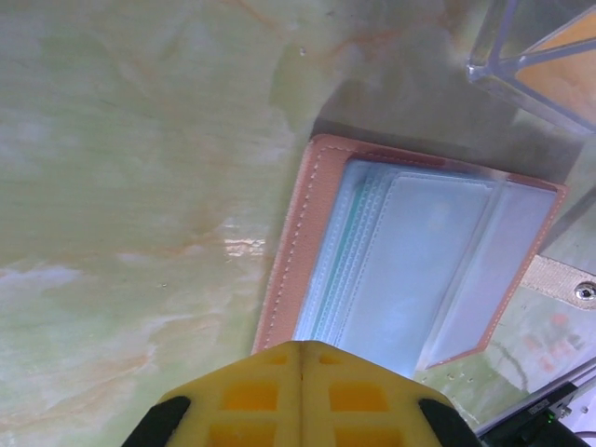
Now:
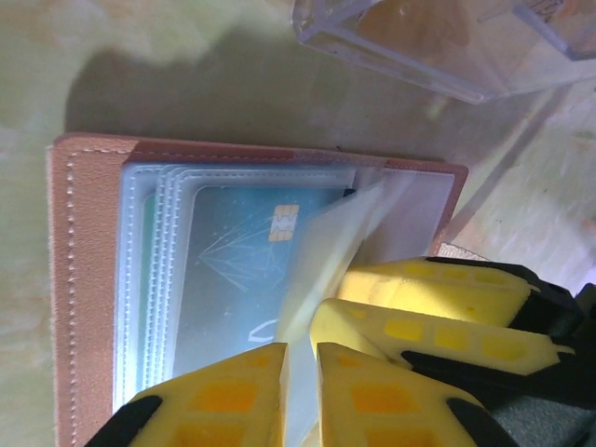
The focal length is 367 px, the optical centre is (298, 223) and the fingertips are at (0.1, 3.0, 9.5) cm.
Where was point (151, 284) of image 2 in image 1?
[343, 254]
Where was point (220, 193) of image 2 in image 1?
[403, 190]
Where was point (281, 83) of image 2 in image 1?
[449, 110]
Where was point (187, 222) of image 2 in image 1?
[381, 208]
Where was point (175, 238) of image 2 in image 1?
[371, 220]
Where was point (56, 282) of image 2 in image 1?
[284, 243]
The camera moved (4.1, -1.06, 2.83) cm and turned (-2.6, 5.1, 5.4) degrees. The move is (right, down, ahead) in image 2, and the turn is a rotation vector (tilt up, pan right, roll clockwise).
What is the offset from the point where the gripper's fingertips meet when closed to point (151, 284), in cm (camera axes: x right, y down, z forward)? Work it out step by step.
Match in image 1: (343, 254)
Lens distortion: small
With the camera's turn undone = (343, 254) rotated by (2.6, -5.1, -5.4) degrees = (312, 234)
Parallax in x = 312 - 151 = 161 px
Pixels from centre = 312 - 298 = 14 px
Depth = (focal length * move right - pixels from centre * move ahead) / parallax = (367 * 4.1 - 14 * 2.83) / 161 = (1504.7 - 39.62) / 161 = 1465.08 / 161 = 9.1 cm
Right of the camera = (x - centre x) * depth / focal length = (151 - 298) * 9.1 / 367 = -3.6 cm
Down from the camera = (y - centre y) * depth / focal length = (284 - 223) * 9.1 / 367 = 1.5 cm
Offset = (right, down, depth) - fingertips = (-3.6, 1.5, 9.1) - (0.1, 3.0, 9.5) = (-3.7, -1.5, -0.4) cm
Between the fingers? maybe
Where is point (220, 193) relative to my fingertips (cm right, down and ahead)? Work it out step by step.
Match in image 1: (403, 190)
Lens distortion: small
With the camera's turn undone = (403, 190) rotated by (2.6, -5.1, -5.4) degrees = (365, 166)
Parallax in x = 365 - 220 = 145 px
Pixels from centre = 365 - 298 = 67 px
Depth = (focal length * move right - pixels from centre * move ahead) / parallax = (367 * 4.1 - 67 * 2.83) / 145 = (1504.7 - 189.61) / 145 = 1315.09 / 145 = 9.1 cm
Right of the camera = (x - centre x) * depth / focal length = (220 - 298) * 9.1 / 367 = -1.9 cm
Down from the camera = (y - centre y) * depth / focal length = (193 - 223) * 9.1 / 367 = -0.7 cm
Offset = (right, down, depth) - fingertips = (-1.9, -0.7, 9.1) - (0.1, 3.0, 9.5) = (-2.0, -3.7, -0.4) cm
Between the fingers? no
